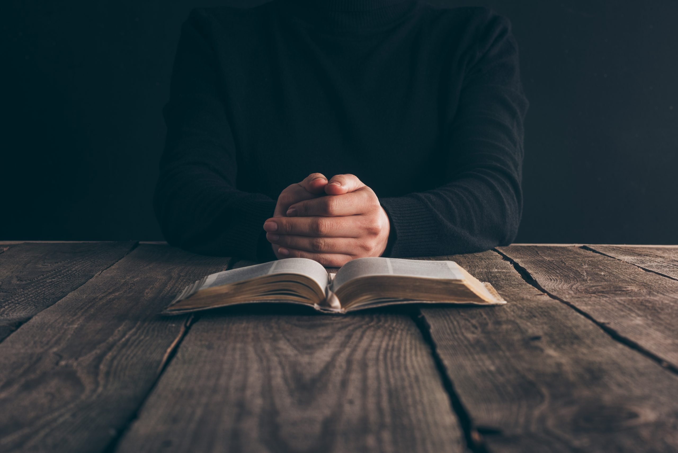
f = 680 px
real distance the point at (211, 196) to the open book at pixel (339, 285):
30.5 centimetres.
depth to the point at (352, 206):
69.2 centimetres.
distance from camera to the open book:
55.7 centimetres.
